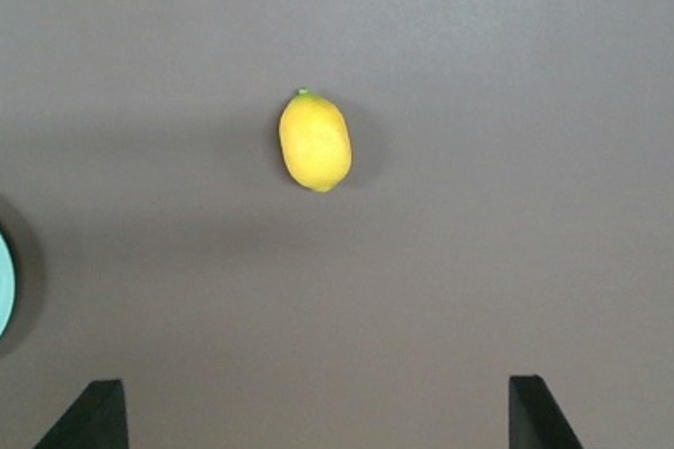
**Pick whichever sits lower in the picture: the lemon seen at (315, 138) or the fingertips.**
the fingertips

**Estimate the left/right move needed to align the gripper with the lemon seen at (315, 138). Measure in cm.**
2.5 to the left

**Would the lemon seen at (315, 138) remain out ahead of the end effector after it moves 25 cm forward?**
yes

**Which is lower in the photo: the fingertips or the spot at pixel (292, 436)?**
the spot at pixel (292, 436)

